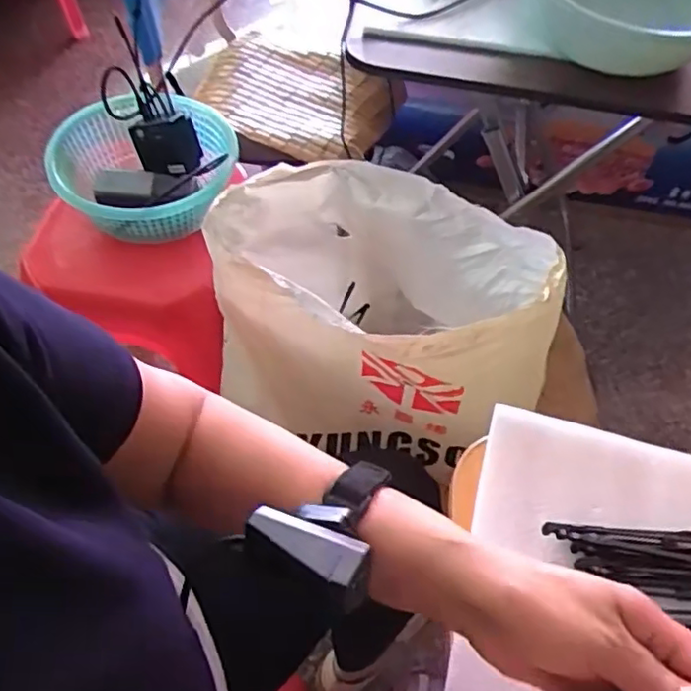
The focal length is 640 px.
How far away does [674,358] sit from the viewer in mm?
1418

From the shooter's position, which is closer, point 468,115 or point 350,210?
point 350,210

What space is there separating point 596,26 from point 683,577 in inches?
23.88

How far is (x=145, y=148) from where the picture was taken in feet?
3.001

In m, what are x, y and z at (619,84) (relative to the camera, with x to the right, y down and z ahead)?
(0.333, -0.317, 0.775)

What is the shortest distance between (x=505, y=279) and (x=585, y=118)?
0.912 meters

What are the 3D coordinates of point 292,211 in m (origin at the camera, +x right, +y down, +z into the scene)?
(-0.072, -0.181, 0.865)

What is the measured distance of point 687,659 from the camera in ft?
1.028

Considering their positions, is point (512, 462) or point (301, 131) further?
point (301, 131)

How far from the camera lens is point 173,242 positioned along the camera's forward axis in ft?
2.845

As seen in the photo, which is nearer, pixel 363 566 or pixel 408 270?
pixel 363 566

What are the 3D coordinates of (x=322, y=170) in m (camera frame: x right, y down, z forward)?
(-0.030, -0.229, 0.832)

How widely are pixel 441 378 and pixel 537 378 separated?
0.446 feet

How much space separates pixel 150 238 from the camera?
872mm

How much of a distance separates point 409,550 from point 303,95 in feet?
3.504

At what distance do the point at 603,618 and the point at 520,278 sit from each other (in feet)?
1.603

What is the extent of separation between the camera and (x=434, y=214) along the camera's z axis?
31.06 inches

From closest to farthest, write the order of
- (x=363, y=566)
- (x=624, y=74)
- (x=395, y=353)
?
1. (x=363, y=566)
2. (x=395, y=353)
3. (x=624, y=74)

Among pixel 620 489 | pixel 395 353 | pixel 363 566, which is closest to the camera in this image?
pixel 363 566

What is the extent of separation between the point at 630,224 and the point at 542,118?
381mm

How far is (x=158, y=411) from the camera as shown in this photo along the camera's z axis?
41.2cm

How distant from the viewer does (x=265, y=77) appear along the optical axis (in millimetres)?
1234

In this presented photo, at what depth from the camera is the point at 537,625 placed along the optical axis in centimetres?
31.1
